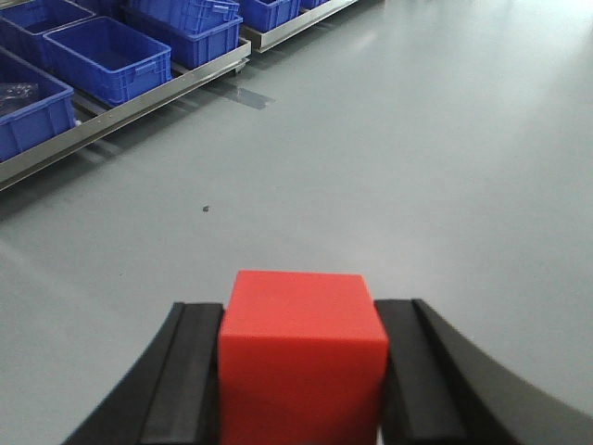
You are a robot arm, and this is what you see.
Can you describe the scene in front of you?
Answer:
I see a smooth grey floor stretching across most of the view, with a row of blue plastic bins on a metal rack at the upper left. At the bottom, a red block sits between the two dark jaws of a gripper.
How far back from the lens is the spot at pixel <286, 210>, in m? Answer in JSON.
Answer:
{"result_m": 1.71}
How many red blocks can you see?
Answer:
Just one
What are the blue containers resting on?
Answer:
A metal rack or shelf
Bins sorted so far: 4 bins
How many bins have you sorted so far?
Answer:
I have sorted 4 bins so far.
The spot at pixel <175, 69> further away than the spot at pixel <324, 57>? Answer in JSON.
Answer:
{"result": false}
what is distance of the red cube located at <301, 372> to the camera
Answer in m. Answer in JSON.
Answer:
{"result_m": 0.10}
